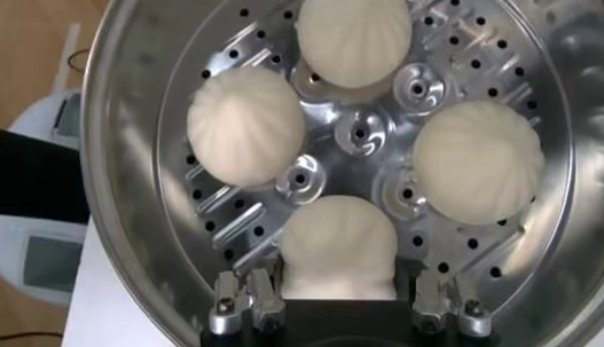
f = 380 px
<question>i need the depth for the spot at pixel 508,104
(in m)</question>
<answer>around 0.246 m</answer>
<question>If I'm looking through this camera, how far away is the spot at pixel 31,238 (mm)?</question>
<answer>around 948 mm</answer>
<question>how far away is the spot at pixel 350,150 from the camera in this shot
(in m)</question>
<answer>around 0.256 m</answer>
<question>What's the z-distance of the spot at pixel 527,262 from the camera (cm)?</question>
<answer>around 22.5 cm</answer>
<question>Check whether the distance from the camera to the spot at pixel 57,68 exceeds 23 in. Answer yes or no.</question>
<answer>yes</answer>
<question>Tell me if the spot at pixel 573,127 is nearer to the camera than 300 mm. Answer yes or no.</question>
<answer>yes</answer>
